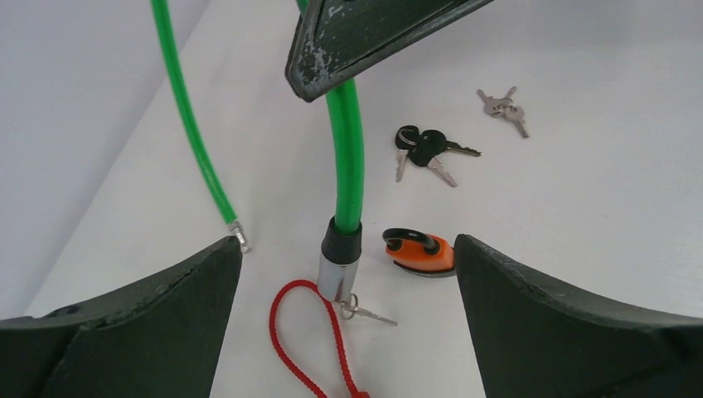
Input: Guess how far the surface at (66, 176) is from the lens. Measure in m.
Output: 0.49 meters
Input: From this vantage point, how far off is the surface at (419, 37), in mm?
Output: 128 millimeters
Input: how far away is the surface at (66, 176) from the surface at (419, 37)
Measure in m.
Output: 0.56 meters
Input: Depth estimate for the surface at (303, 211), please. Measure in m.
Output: 0.34 meters
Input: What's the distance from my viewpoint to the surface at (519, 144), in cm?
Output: 28 centimeters
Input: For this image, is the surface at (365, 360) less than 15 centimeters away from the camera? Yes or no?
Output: no
